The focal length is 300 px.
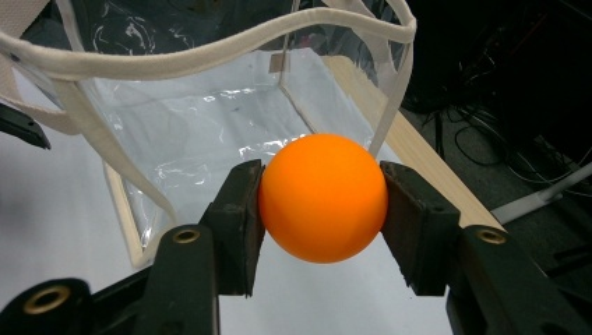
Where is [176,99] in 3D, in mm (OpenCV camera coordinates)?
(-153, -87, 390)

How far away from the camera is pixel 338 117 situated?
444 mm

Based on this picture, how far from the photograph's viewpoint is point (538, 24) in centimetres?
143.6

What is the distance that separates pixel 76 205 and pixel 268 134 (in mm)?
217

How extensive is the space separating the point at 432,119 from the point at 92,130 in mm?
1694

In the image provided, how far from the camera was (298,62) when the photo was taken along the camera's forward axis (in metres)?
0.456

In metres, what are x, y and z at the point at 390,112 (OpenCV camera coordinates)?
(0.077, -0.044, 0.247)

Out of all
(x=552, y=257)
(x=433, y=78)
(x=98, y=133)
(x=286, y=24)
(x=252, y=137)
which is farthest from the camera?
(x=433, y=78)

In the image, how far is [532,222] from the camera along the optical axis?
51.56 inches

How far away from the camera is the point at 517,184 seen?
1.436m

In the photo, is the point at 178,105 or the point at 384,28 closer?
the point at 384,28

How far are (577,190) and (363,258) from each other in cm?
160.0

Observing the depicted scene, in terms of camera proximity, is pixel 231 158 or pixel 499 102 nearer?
pixel 231 158

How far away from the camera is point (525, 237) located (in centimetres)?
124.8

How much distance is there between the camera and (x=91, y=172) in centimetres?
30.3

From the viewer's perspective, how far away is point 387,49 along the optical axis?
23.6 centimetres

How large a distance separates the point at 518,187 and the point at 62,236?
171.9 centimetres

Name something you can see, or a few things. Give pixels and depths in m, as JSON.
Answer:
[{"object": "orange ball", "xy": [321, 197], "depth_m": 0.076}]
